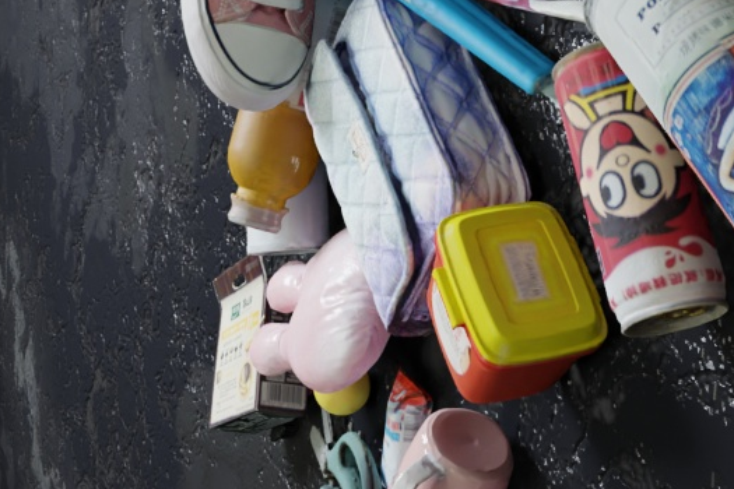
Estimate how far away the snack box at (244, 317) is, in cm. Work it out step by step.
Edges: (256, 255), (255, 431)
Real size ≈ 14.1 cm
Size in pixels = √((256 - 255)² + (431 - 255)²) = 176 px
Focal length ≈ 1280 px
Depth = focal length × real size / size in pixels = 1280 × 14.1 / 176 = 102.5 cm
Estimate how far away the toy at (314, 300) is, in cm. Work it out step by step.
Edges: (287, 262), (338, 391)
Real size ≈ 9.6 cm
Size in pixels = √((338 - 287)² + (391 - 262)²) = 139 px
Depth = focal length × real size / size in pixels = 1280 × 9.6 / 139 = 88.4 cm
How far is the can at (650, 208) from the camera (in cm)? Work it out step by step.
Edges: (601, 44), (676, 332)
Real size ≈ 13.9 cm
Size in pixels = √((676 - 601)² + (332 - 44)²) = 298 px
Depth = focal length × real size / size in pixels = 1280 × 13.9 / 298 = 59.7 cm
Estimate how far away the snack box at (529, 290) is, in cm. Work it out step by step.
Edges: (479, 208), (541, 392)
Real size ≈ 10.3 cm
Size in pixels = √((541 - 479)² + (392 - 208)²) = 194 px
Depth = focal length × real size / size in pixels = 1280 × 10.3 / 194 = 68.0 cm
